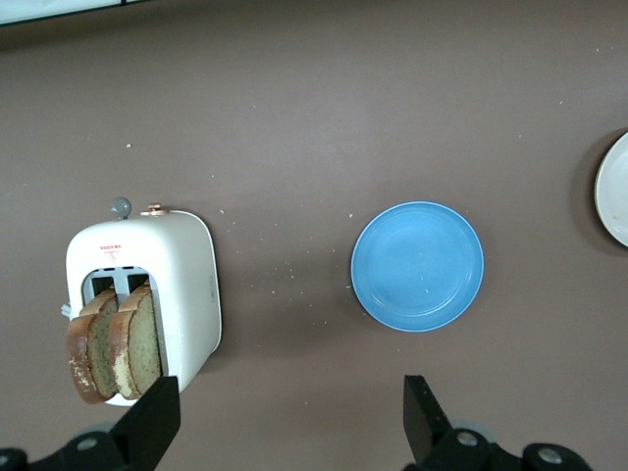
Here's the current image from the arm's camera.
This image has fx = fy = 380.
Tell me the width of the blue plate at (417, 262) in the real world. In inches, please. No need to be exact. Roughly 8 inches
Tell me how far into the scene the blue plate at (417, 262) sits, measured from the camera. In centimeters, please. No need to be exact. Roughly 58 centimeters
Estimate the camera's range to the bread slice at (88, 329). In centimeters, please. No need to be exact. Roughly 38 centimeters
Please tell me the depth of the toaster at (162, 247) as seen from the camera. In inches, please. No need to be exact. Roughly 17 inches
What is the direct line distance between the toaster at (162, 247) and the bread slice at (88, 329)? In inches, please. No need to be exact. Roughly 4 inches
